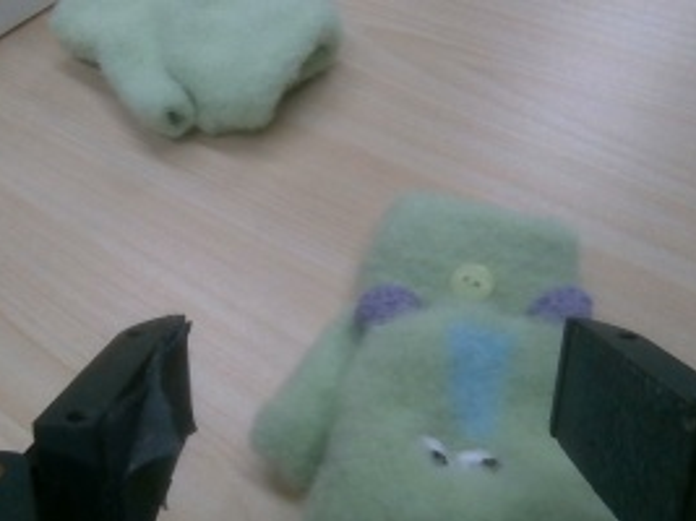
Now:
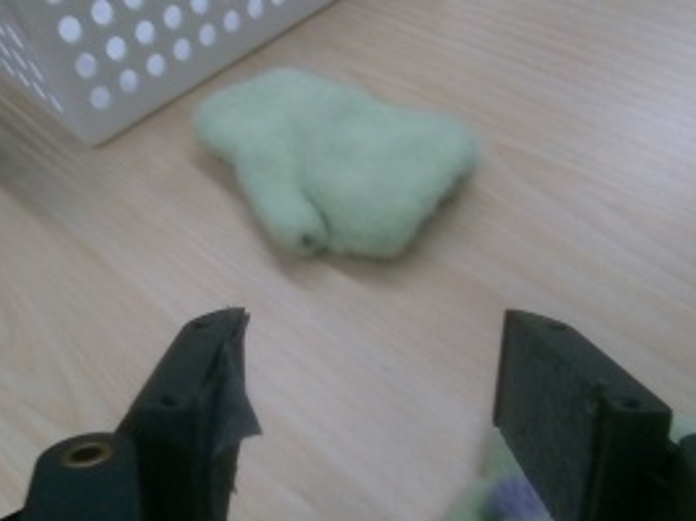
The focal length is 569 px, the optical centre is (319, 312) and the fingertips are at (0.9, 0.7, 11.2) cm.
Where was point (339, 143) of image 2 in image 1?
[199, 21]
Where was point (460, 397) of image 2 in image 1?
[335, 244]
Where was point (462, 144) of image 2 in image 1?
[320, 11]
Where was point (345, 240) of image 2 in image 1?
[211, 112]
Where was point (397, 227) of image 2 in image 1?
[260, 91]
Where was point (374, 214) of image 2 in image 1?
[236, 82]
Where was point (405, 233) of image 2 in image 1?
[269, 96]
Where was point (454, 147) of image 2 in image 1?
[312, 13]
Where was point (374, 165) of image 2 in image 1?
[234, 37]
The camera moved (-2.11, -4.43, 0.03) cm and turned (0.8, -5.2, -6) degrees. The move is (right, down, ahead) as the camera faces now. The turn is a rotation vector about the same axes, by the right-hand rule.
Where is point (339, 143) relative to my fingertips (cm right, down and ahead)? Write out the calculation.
Same point in image 1: (199, 21)
Lens distortion: small
With the camera's turn undone = (199, 21) rotated by (-0.8, 5.2, 6) degrees = (282, 26)
Disparity in y = 26 − 143 = -117 px
Pixels from centre = 26 − 312 = -286 px
Depth = (focal length × move down − pixels from centre × move ahead) / disparity = (569 × (-4.43) − (-286) × 0.03) / (-117) = (-2520.67 − (-8.58)) / (-117) = -2512.09 / (-117) = 21.5 cm
Right of the camera = (x − centre x) × depth / focal length = (339 − 319) × 21.5 / 569 = 0.8 cm
Down from the camera = (y − centre y) × depth / focal length = (143 − 312) × 21.5 / 569 = -6.4 cm
From the fingertips = (right, down, depth) − fingertips = (0.8, -6.4, 21.5) − (0.9, 0.7, 11.2) = (-0.1, -7.1, 10.3) cm
Between the fingers? no
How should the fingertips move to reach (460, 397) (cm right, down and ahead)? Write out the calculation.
Same point in image 1: (335, 244)
Lens distortion: small
With the camera's turn undone = (335, 244) rotated by (-0.8, 5.2, 6) degrees = (393, 256)
Disparity in y = 256 − 397 = -141 px
Pixels from centre = 256 − 312 = -56 px
Depth = (focal length × move down − pixels from centre × move ahead) / disparity = (569 × (-4.43) − (-56) × 0.03) / (-141) = (-2520.67 − (-1.68)) / (-141) = -2518.99 / (-141) = 17.9 cm
Right of the camera = (x − centre x) × depth / focal length = (460 − 319) × 17.9 / 569 = 4.4 cm
Down from the camera = (y − centre y) × depth / focal length = (397 − 312) × 17.9 / 569 = 2.7 cm
From the fingertips = (right, down, depth) − fingertips = (4.4, 2.7, 17.9) − (0.9, 0.7, 11.2) = (3.5, 2.0, 6.7) cm
Between the fingers? no
